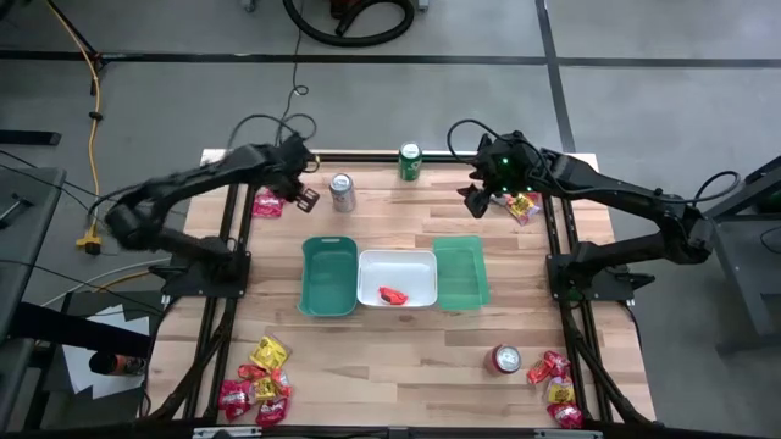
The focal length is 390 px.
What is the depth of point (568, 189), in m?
0.71
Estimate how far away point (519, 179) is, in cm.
78.1
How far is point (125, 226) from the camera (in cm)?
66.3
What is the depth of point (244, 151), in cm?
78.5
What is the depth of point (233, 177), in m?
0.77
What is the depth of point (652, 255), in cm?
75.9
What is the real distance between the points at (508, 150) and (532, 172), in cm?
6.2
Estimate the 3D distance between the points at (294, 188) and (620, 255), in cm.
75.5
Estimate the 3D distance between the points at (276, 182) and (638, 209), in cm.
71.5
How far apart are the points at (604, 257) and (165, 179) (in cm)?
89.6
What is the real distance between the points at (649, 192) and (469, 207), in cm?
32.4
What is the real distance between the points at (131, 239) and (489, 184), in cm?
69.3
